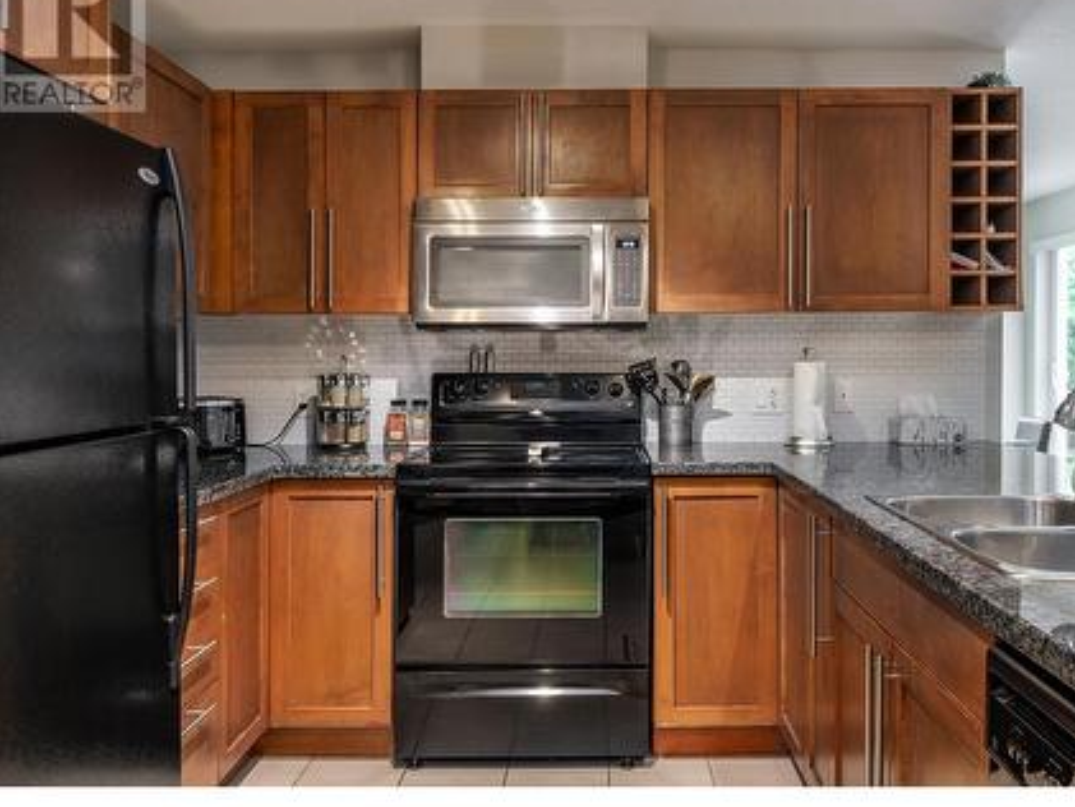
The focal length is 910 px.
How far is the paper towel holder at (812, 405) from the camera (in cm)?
320.7
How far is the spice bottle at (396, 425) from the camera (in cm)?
321.3
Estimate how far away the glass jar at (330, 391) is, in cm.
320.1
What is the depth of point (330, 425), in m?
3.195
